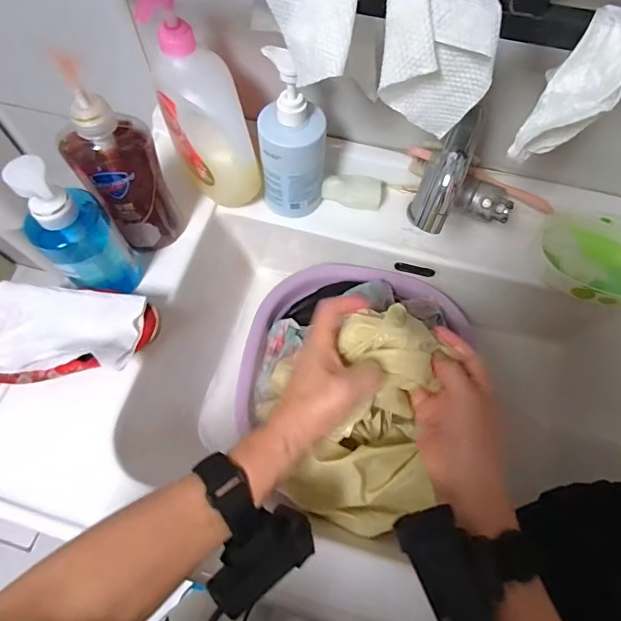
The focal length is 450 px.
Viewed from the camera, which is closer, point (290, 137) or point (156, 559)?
point (156, 559)

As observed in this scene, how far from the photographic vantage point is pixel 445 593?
1.012ft

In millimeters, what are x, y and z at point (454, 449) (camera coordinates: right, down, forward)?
(111, 105, 363)

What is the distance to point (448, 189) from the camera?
358 mm

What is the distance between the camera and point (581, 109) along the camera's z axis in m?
0.275

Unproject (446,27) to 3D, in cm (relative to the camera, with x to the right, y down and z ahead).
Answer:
(9.1, -19.0, 27.5)

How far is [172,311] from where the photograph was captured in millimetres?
511

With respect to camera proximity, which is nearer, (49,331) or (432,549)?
(432,549)

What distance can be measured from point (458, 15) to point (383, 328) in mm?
242

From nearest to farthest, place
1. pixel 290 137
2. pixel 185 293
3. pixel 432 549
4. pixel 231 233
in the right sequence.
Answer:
pixel 432 549
pixel 290 137
pixel 185 293
pixel 231 233

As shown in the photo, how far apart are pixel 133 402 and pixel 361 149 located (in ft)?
1.312

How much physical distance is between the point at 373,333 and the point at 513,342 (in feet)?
1.238

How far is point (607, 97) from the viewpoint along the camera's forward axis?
0.270m

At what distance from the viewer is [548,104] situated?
288 mm

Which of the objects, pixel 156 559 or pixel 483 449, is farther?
pixel 483 449

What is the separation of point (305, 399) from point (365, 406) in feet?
0.239

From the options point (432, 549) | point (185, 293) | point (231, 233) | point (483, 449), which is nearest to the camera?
point (432, 549)

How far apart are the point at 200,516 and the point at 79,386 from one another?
0.298 meters

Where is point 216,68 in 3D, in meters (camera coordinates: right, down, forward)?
(-0.097, -0.252, 0.434)

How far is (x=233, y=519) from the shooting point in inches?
13.13

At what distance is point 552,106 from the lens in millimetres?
286

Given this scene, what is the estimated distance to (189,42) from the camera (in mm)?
411

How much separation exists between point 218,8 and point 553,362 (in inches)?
23.94
